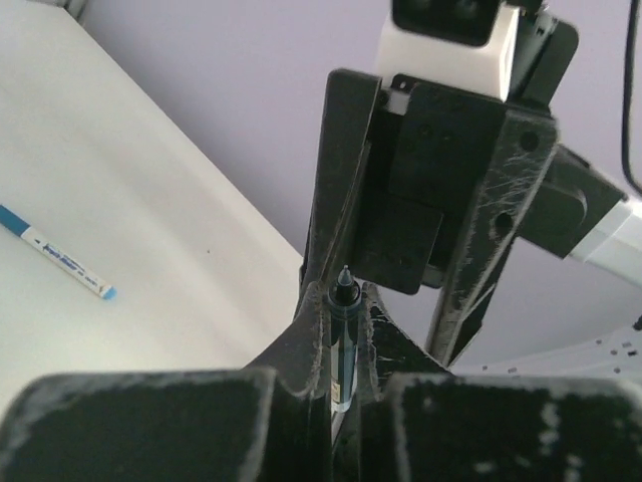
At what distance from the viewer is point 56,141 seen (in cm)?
50.5

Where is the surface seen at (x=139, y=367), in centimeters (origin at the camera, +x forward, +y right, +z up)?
(39.3, -16.0, -11.2)

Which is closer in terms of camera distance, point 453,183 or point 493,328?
point 453,183

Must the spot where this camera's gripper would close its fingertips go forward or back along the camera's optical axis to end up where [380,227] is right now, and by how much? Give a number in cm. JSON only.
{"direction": "forward", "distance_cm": 5.0}

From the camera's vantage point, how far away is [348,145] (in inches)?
6.76

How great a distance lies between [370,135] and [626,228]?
0.210m

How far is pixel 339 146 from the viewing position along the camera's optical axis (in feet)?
0.565

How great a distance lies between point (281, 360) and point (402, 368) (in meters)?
0.023

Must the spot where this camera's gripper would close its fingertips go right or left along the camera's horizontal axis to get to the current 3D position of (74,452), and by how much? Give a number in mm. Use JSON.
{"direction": "left", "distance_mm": 27}

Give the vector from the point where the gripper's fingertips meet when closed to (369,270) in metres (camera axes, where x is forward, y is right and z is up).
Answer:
(0.062, 0.015, 0.004)

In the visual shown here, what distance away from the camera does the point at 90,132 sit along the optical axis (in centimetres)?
55.5

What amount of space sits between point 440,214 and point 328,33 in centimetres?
54.5

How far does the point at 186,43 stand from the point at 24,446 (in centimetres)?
77.9

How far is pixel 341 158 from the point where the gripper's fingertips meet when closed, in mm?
56

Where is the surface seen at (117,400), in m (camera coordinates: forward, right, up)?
(0.034, -0.016, -0.012)

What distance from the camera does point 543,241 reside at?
26.5cm

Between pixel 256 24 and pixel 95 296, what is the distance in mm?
474

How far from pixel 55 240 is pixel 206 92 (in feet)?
1.297

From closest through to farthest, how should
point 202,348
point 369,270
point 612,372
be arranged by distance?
point 369,270 < point 612,372 < point 202,348

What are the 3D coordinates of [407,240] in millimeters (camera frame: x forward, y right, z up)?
(197, 40, 0)

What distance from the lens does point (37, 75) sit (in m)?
0.555

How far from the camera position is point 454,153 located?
0.559 ft

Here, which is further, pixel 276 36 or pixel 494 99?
pixel 276 36

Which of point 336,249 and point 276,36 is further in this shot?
point 276,36

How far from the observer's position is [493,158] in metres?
0.161

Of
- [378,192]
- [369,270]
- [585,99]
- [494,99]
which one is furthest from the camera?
[585,99]

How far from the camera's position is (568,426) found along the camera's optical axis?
30 mm
